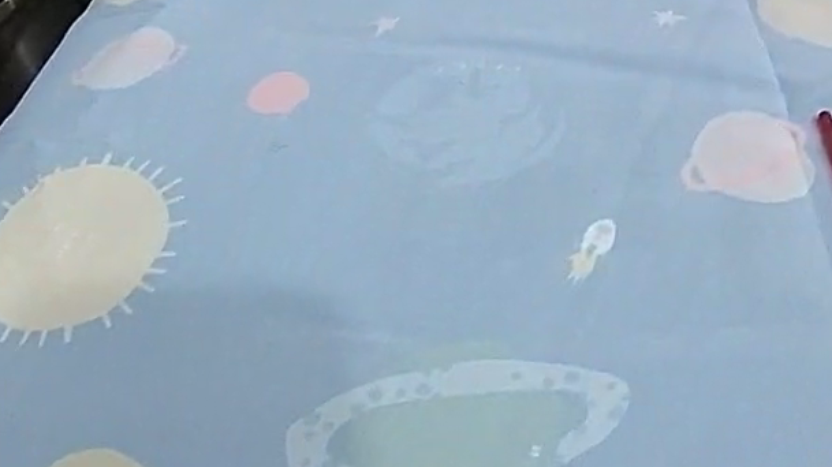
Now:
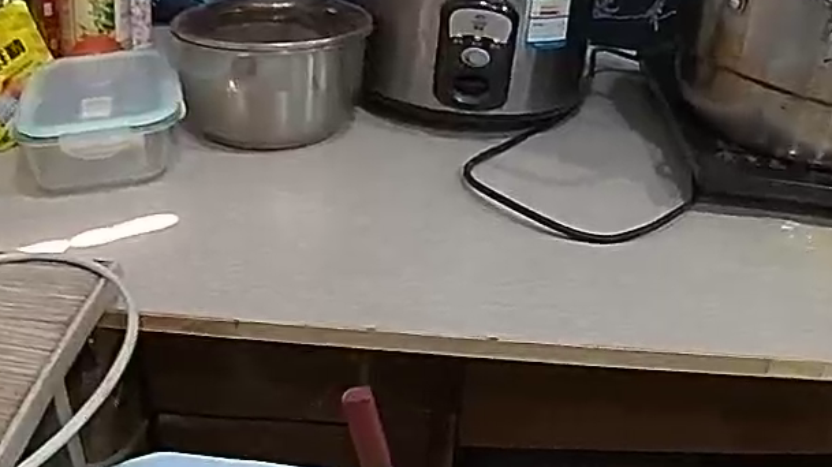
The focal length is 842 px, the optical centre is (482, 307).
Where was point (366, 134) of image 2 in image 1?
out of view
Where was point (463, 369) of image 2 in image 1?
out of view
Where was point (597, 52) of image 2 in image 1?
out of view
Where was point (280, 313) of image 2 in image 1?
out of view
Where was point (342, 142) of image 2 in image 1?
out of view
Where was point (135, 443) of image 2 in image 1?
out of view
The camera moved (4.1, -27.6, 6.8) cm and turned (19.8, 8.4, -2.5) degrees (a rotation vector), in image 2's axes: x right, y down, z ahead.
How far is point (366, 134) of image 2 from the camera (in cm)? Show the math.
In image 1: out of view, so can't triangulate
Depth ≈ 78.9 cm
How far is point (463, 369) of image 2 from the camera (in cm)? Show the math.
In image 1: out of view, so can't triangulate
Depth ≈ 67.9 cm
